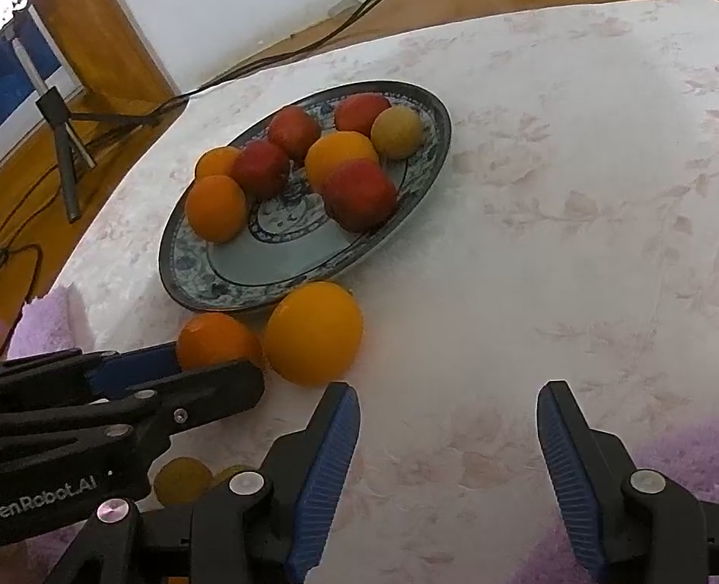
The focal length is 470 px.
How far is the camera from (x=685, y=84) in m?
0.19

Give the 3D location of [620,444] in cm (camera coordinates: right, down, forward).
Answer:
(5.4, 3.3, 8.4)

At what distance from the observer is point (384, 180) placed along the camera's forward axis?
0.632 feet

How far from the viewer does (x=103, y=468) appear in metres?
0.10

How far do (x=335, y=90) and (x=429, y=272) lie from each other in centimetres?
16.7

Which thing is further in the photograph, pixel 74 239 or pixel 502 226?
pixel 74 239

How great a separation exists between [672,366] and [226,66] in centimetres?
58.3

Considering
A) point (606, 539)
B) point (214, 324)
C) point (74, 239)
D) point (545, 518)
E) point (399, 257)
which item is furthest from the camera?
point (74, 239)

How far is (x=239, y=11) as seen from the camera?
486mm

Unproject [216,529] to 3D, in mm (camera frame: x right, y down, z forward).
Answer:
(-25, 38, 68)

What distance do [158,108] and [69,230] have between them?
19.0 cm

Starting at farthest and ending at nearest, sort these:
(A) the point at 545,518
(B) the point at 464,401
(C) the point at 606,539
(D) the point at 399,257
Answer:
1. (D) the point at 399,257
2. (B) the point at 464,401
3. (A) the point at 545,518
4. (C) the point at 606,539

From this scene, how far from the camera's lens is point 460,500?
5.15 inches

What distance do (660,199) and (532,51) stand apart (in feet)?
0.54

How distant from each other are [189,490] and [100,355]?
0.07 m

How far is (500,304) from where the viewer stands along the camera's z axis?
0.17 metres

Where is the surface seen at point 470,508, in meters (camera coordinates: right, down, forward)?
(0.031, 0.066, 0.128)

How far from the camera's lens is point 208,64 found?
526 mm

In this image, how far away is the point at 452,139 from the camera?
0.24 meters

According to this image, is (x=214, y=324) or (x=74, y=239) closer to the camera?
(x=214, y=324)

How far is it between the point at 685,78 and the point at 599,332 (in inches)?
6.64

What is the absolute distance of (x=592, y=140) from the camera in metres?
0.20
